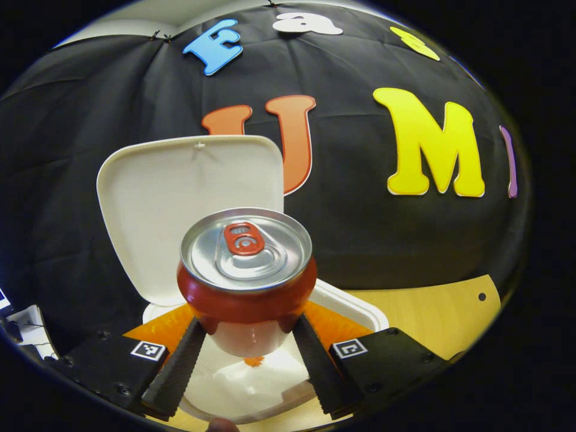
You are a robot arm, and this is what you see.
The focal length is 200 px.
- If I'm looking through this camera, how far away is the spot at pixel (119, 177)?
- 10.2 centimeters
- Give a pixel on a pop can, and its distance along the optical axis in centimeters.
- (246, 270), 7.5 centimeters
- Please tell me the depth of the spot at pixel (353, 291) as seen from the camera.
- 50.7 centimeters
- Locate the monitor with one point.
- not in this picture
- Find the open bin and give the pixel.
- (349, 306)
